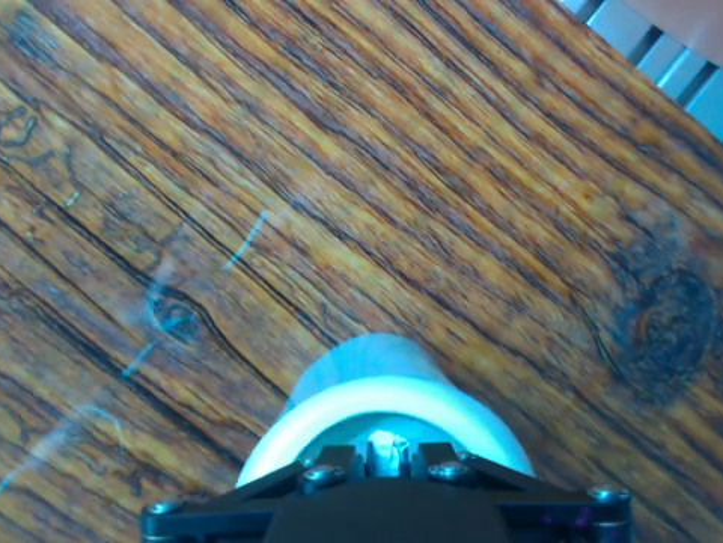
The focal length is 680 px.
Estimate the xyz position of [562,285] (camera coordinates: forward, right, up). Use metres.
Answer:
(0.415, 0.124, -0.009)

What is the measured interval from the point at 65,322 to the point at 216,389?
9.5 centimetres

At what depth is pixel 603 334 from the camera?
1.380 ft

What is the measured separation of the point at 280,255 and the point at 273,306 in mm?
31

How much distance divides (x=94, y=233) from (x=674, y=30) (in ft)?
1.179

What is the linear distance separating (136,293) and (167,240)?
3.7 centimetres

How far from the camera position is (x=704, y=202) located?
1.347 ft

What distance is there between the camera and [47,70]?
1.274 feet

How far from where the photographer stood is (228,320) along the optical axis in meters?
0.412

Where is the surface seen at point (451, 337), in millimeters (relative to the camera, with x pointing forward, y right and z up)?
(418, 55, -41)

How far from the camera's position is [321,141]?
0.398 metres

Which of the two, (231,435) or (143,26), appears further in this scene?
(231,435)

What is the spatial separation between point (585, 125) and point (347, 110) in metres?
0.143

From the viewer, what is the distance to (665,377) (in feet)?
1.398

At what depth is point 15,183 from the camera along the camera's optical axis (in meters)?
0.397

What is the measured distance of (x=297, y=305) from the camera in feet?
1.353

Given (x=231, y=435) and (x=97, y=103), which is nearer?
(x=97, y=103)

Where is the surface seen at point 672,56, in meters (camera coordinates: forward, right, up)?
(0.399, 0.186, 0.128)

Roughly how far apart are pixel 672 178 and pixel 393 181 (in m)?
0.171

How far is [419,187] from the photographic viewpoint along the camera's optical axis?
40.4 centimetres
